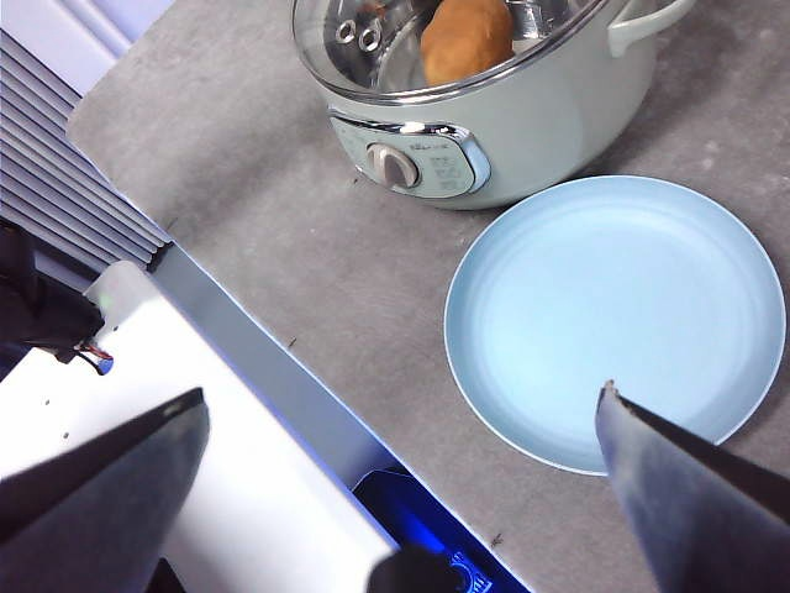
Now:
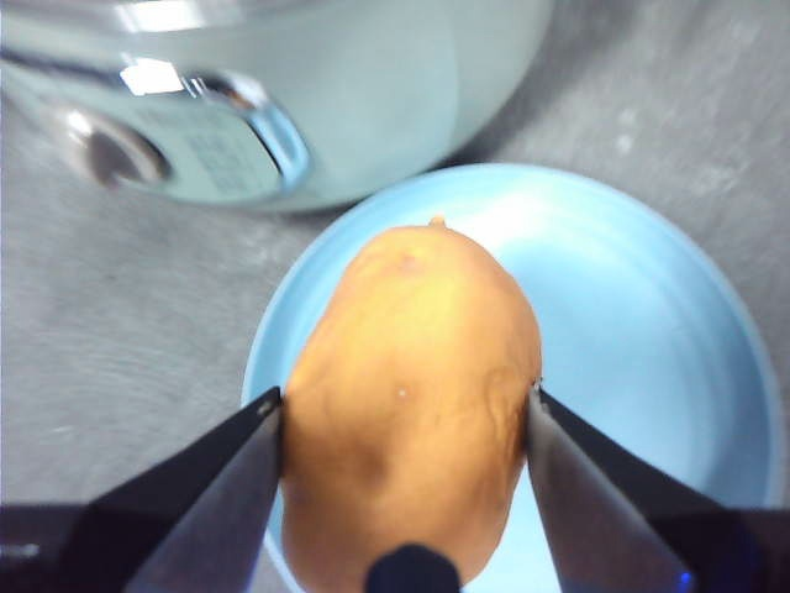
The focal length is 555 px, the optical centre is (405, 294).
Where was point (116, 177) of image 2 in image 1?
[393, 185]
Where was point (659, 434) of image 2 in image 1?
[717, 341]
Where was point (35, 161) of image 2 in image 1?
[339, 194]
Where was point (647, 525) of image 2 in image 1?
on the gripper
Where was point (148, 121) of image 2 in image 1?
[413, 150]
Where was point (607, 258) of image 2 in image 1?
[687, 232]
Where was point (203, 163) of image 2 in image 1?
[436, 174]
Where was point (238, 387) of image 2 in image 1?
[443, 311]
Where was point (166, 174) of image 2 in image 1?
[417, 180]
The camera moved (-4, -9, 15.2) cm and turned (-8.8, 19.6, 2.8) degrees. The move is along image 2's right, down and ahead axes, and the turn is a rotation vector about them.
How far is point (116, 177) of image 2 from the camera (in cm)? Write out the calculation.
In image 1: (393, 185)
Lens distortion: small
Without the rotation = (393, 185) rotated by (8.8, -19.6, -2.8) degrees = (180, 86)
Disparity in y = 86 - 177 = -91 px
Pixels from centre = 86 - 294 = -208 px
Depth = (focal length × move down - pixels from centre × move ahead) / disparity = (555 × (-9) - (-208) × 15.2) / (-91) = (-4995 - (-3161.6)) / (-91) = -1833.4 / (-91) = 20.1 cm
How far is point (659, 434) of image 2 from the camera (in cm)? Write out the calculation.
In image 1: (717, 341)
Lens distortion: small
Without the rotation = (717, 341) rotated by (8.8, -19.6, -2.8) degrees = (500, 245)
Disparity in y = 245 - 434 = -189 px
Pixels from centre = 245 - 294 = -49 px
Depth = (focal length × move down - pixels from centre × move ahead) / disparity = (555 × (-9) - (-49) × 15.2) / (-189) = (-4995 - (-744.8)) / (-189) = -4250.2 / (-189) = 22.5 cm
